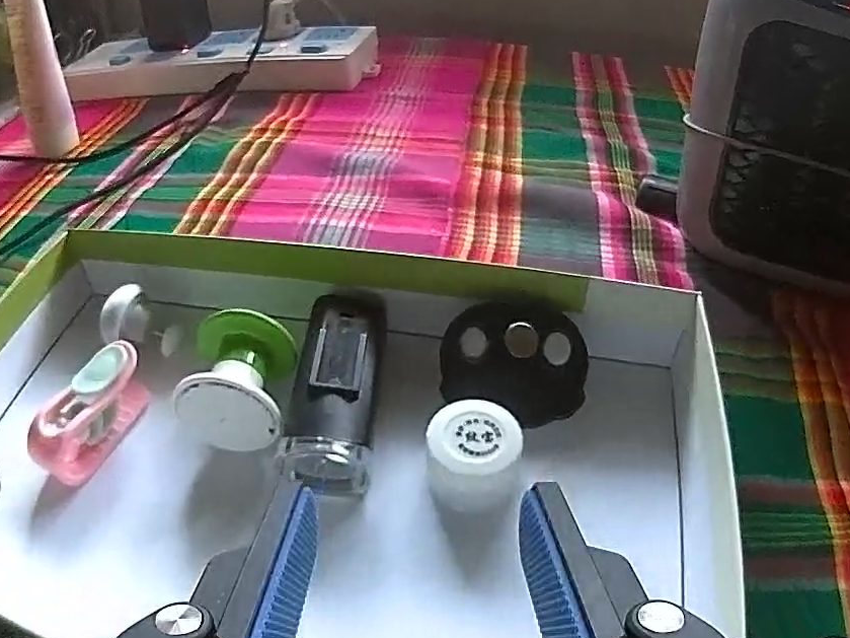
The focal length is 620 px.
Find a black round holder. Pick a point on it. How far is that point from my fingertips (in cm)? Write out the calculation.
Where the fingertips would meet: at (417, 514), depth ≈ 12.9 cm
Black round holder: at (516, 363), depth ≈ 19.0 cm
Ahead = object depth - fingertip depth = 19.0 - 12.9 = 6.1 cm
Right of the fingertips ≈ 3.1 cm
Down from the fingertips ≈ -3.0 cm
Distance = sqrt(ahead^2 + right^2 + down^2) = sqrt(6.1^2 + 3.1^2 + (-3.0)^2) = 7.5 cm
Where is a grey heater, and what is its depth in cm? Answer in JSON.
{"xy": [818, 130], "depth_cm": 18.8}
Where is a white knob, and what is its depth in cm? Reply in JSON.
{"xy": [126, 312], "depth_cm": 20.5}
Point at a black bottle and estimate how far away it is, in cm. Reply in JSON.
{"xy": [336, 388], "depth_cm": 17.8}
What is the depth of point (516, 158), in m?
0.323
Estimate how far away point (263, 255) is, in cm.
21.3
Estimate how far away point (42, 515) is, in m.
0.170
